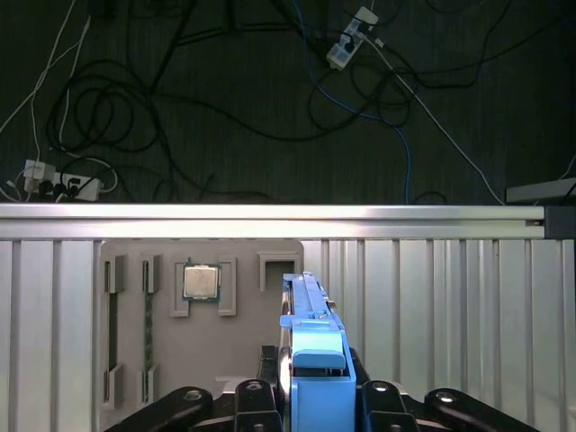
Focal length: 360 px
(1) Please tell me the depth of the grey tray located at (243, 342) as seen from the camera. Round it.
Solution: approximately 14 inches
(2) Camera-to-surface at (282, 139) range? Round it.
Solution: approximately 49 inches
(3) Figure out whether the surface at (329, 249) or the surface at (480, 183) is nearer the camera.
Solution: the surface at (329, 249)
(4) does the processor located at (201, 281) sit closer to the lens than the surface at (161, 412) does
Solution: no
(5) Can you tell how far the surface at (207, 187) is from the camera? Round it.
Solution: approximately 48 inches
(6) Tell me how far into the scene the surface at (560, 243) sits, measured from the camera. Round it.
Solution: approximately 16 inches
(7) Range to the surface at (411, 238)? Round it.
Solution: approximately 16 inches
